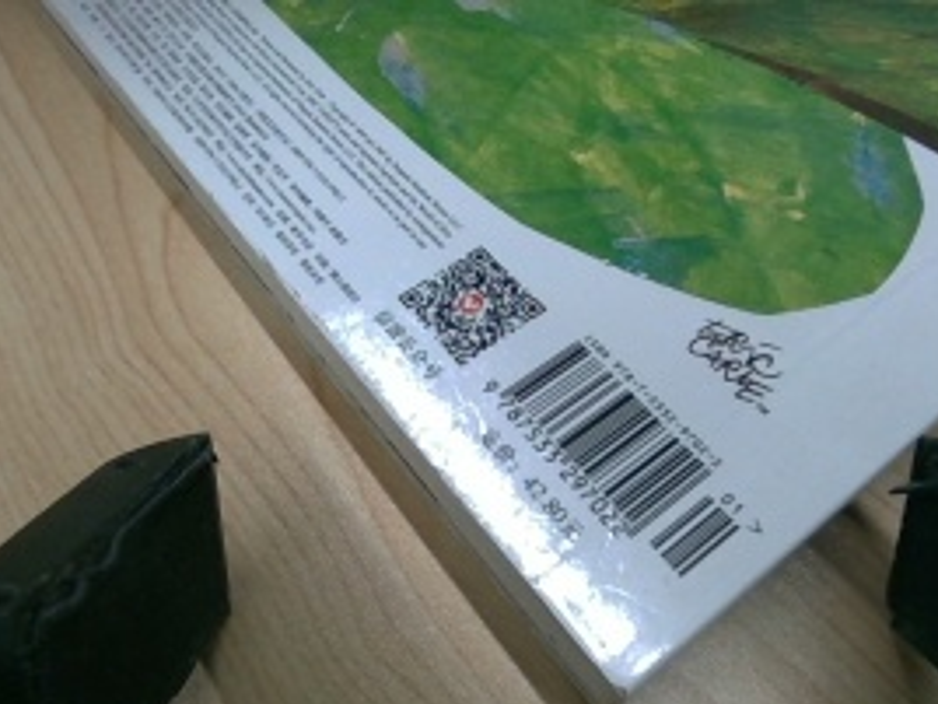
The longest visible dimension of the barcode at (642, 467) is 2.4 centimetres.
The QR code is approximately 1.3 centimetres in width.
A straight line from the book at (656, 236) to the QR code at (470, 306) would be 2.9 centimetres long.
